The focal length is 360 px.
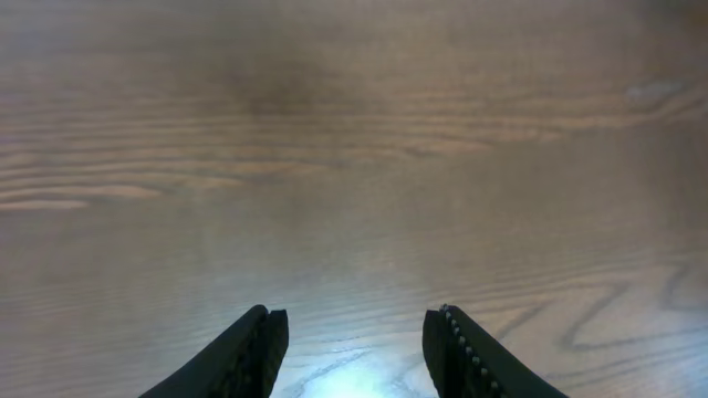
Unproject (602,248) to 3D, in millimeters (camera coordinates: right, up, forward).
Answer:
(284, -56, 412)

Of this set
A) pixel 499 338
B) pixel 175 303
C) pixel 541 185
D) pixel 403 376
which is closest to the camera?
pixel 175 303

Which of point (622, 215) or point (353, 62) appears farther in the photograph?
point (622, 215)

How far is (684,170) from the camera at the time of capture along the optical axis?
449 millimetres

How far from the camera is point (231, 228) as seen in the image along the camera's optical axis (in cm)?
33.9

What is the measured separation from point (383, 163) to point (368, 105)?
0.06 metres

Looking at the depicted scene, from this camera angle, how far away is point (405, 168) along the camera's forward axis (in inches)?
14.93

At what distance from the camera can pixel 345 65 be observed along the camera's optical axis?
0.38 metres

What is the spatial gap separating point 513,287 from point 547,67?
10.43 inches

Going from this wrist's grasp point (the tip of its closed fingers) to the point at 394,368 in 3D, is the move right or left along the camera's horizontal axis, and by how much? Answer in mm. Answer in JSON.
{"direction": "right", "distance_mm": 38}

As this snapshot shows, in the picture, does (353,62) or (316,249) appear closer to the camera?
(316,249)

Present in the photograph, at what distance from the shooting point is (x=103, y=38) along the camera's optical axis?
33.9 centimetres

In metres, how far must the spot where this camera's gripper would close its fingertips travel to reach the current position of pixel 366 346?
0.28

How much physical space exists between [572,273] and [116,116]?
19.58 inches

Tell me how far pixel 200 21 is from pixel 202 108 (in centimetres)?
9.2

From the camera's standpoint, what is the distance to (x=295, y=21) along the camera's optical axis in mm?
377

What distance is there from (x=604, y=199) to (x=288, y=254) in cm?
37.1

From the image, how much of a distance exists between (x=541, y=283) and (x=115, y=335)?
0.42m

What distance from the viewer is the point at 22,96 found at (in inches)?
12.59

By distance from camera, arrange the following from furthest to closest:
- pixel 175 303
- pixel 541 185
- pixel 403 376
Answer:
1. pixel 541 185
2. pixel 403 376
3. pixel 175 303

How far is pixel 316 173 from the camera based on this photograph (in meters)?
0.36

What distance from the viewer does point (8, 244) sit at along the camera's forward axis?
0.30 m

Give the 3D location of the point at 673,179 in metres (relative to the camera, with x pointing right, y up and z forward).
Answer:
(0.395, 0.025, 0.443)

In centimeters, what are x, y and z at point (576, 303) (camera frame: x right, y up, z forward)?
(24.5, -11.6, 39.6)

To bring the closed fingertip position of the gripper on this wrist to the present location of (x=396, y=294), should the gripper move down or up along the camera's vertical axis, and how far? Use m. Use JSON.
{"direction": "down", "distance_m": 0.062}

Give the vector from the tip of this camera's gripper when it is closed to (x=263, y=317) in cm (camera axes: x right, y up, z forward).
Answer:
(-2.2, 0.4, -0.5)
